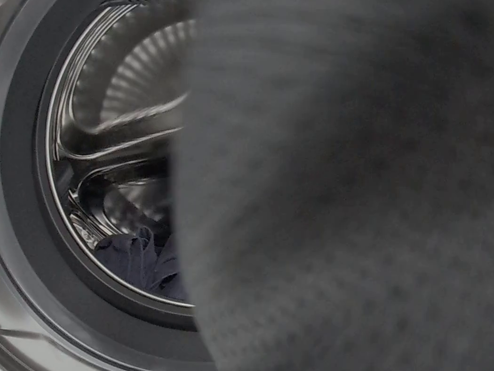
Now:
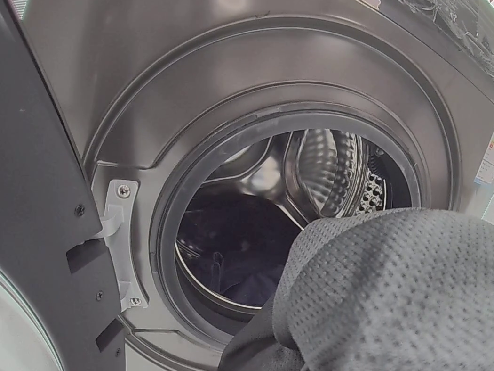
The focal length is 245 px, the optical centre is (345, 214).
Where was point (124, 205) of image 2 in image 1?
moved
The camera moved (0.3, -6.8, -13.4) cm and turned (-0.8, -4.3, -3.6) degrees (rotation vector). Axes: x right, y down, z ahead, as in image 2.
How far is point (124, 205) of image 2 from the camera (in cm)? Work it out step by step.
Match in image 1: it moved, so can't triangulate
Estimated depth: about 15.3 cm
